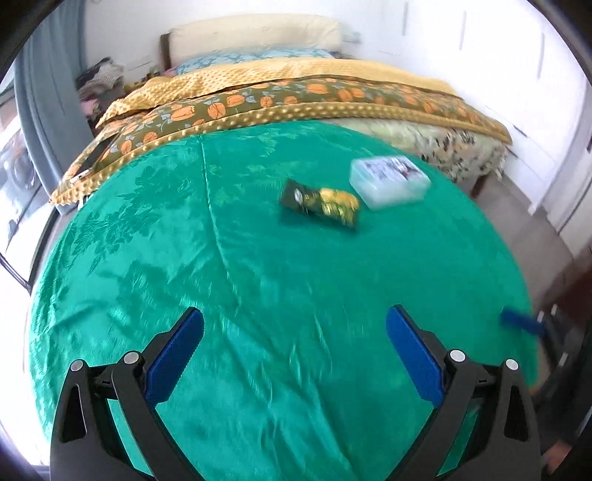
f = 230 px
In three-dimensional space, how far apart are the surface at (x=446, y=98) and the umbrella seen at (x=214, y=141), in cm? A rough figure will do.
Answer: not in view
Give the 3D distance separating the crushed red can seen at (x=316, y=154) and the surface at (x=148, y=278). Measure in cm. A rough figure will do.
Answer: not in this picture
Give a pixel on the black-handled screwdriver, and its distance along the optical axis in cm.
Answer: no black-handled screwdriver visible
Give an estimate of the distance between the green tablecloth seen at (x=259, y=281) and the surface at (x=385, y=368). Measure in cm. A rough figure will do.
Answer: 12
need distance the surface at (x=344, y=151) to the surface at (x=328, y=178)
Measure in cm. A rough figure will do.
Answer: 8
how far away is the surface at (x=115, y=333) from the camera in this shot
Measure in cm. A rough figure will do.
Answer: 14
